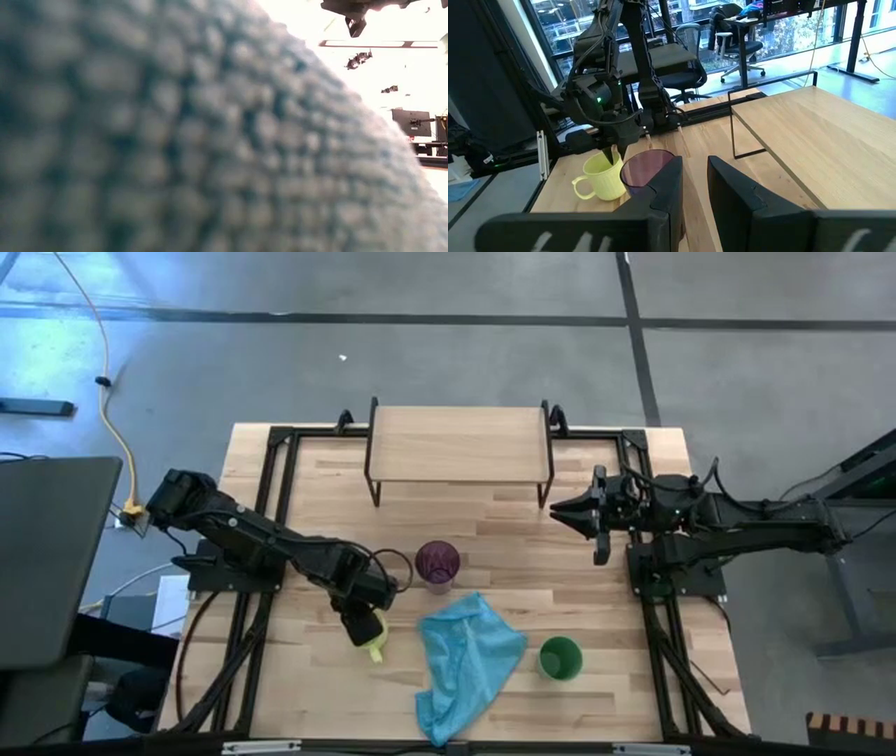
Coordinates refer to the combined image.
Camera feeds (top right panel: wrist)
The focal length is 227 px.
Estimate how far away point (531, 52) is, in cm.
310.6
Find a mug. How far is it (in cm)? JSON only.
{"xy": [603, 178], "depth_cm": 47.7}
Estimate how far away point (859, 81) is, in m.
2.75
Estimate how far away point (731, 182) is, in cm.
7.7
